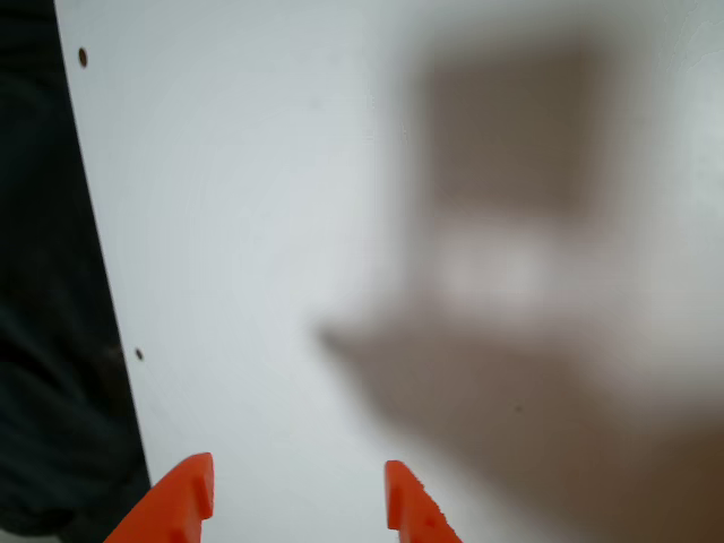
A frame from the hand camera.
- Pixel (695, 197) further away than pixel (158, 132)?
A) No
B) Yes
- A) No
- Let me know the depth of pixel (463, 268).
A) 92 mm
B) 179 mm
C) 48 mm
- A) 92 mm
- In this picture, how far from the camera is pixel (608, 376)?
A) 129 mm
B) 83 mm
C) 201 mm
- B) 83 mm
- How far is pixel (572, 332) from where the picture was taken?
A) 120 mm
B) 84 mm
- B) 84 mm
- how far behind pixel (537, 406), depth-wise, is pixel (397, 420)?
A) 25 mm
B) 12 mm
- A) 25 mm
